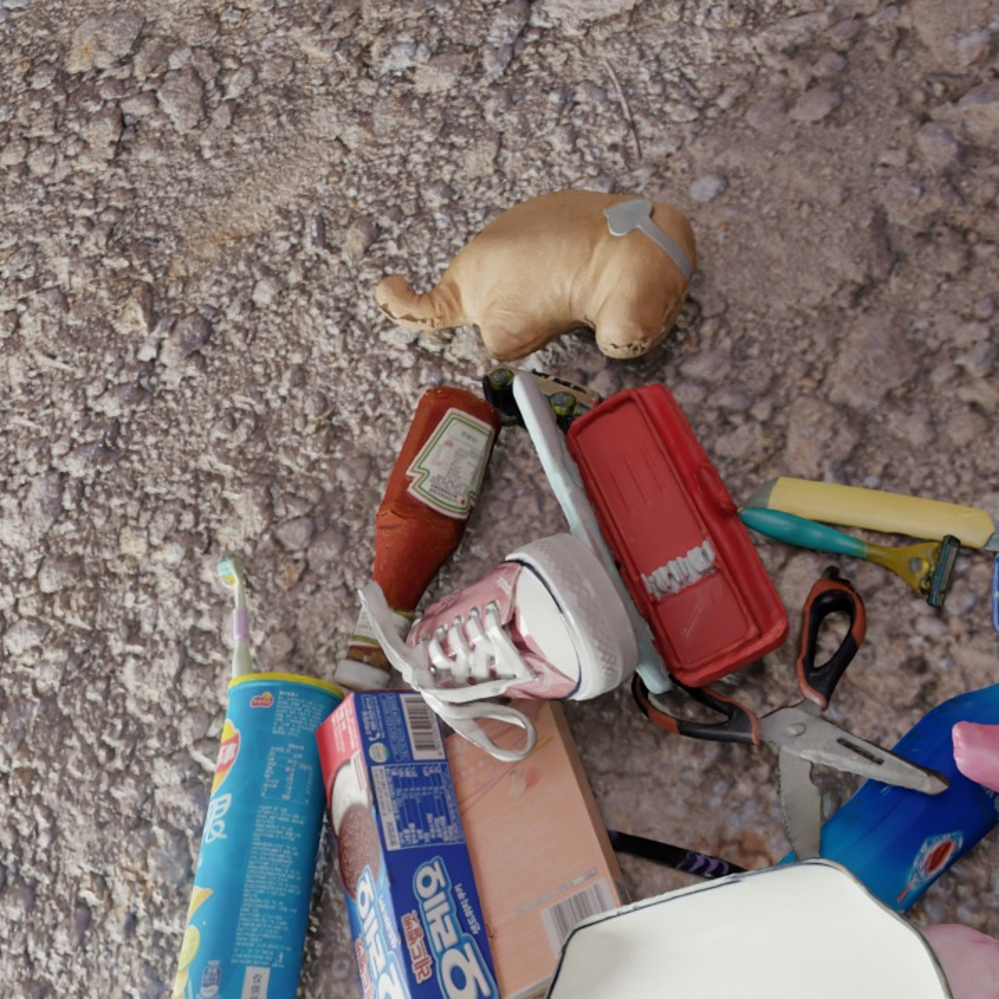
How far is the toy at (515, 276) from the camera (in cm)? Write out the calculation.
Edges: (376, 282), (693, 278)
Actual span across the line of sight ≈ 22.0 cm
Span in pixels = √((693 − 376)² + (282 − 278)²) = 317 px
Focal length ≈ 1270 px
Depth = focal length × actual span ÷ span in pixels = 1270 × 22.0 ÷ 317 = 88.1 cm
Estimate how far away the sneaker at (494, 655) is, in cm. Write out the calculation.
Edges: (404, 681), (610, 578)
Actual span across the line of sight ≈ 12.5 cm
Span in pixels = √((610 − 404)² + (681 − 578)²) = 230 px
Depth = focal length × actual span ÷ span in pixels = 1270 × 12.5 ÷ 230 = 69.0 cm
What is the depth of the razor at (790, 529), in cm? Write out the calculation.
Edges: (739, 516), (952, 569)
Actual span across the line of sight ≈ 13.1 cm
Span in pixels = √((952 − 739)² + (569 − 516)²) = 219 px
Depth = focal length × actual span ÷ span in pixels = 1270 × 13.1 ÷ 219 = 76.0 cm
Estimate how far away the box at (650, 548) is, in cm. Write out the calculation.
Edges: (527, 375), (694, 687)
Actual span across the line of sight ≈ 20.5 cm
Span in pixels = √((694 − 527)² + (687 − 375)²) = 354 px
Depth = focal length × actual span ÷ span in pixels = 1270 × 20.5 ÷ 354 = 73.5 cm
